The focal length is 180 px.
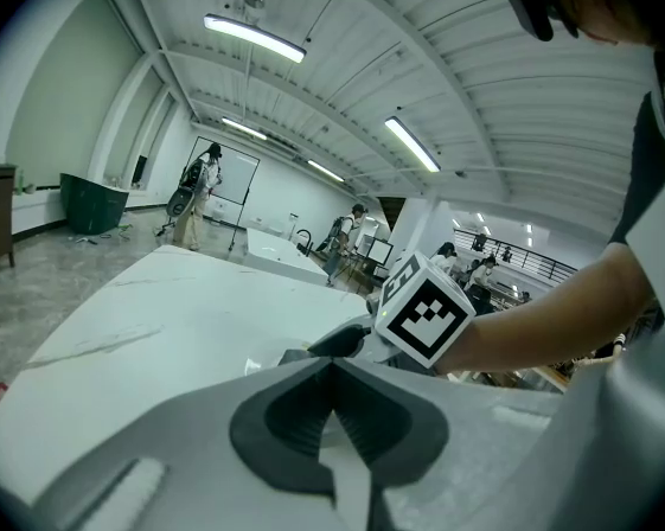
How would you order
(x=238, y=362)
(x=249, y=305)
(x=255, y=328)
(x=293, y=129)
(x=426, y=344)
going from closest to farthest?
(x=426, y=344), (x=238, y=362), (x=255, y=328), (x=249, y=305), (x=293, y=129)

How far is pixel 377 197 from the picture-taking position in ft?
16.239

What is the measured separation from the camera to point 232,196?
2970mm

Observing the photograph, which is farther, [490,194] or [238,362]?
[490,194]

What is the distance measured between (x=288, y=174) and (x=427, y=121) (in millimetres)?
3834

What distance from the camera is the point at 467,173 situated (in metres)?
2.511

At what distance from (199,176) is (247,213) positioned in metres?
2.656

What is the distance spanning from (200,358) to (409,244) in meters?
4.218

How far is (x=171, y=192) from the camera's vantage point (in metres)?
3.691

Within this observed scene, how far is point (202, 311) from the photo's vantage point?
25.2 cm

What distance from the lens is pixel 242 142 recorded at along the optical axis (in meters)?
4.084

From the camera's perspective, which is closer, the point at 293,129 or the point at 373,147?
the point at 373,147

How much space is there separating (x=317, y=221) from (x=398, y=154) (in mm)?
3027

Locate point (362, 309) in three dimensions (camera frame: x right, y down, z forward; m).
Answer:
(0.104, 0.156, 0.612)

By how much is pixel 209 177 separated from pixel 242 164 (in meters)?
0.808

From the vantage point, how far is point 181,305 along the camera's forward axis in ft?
0.777

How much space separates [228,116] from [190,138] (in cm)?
135.7

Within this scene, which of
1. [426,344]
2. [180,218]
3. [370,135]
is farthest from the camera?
[370,135]

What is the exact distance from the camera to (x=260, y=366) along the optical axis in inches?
8.28

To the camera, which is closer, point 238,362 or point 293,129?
point 238,362

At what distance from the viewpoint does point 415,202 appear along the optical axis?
4065 mm

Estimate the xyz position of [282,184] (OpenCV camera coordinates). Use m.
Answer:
(-1.413, -2.325, 4.754)

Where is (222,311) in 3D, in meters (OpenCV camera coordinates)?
(-0.193, 0.080, 0.279)
